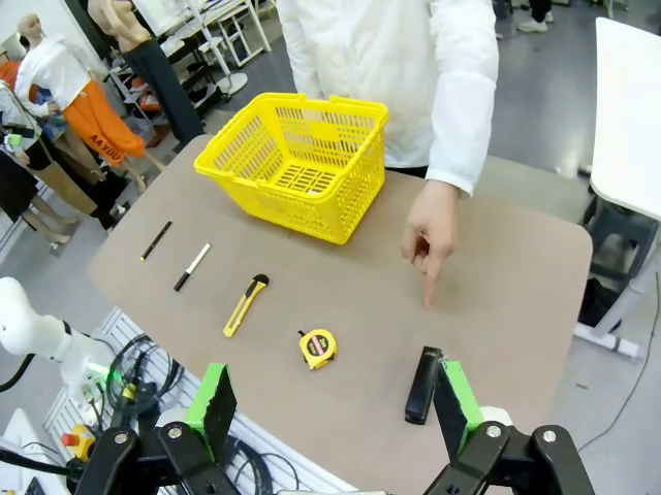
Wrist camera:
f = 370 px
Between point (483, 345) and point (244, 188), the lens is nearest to point (483, 345).
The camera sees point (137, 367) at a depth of 886 millimetres.
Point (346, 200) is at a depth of 653 millimetres.
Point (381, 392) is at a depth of 572 millimetres.
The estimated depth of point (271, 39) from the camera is 3770 millimetres.
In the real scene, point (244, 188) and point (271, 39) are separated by 3901 millimetres, point to point.
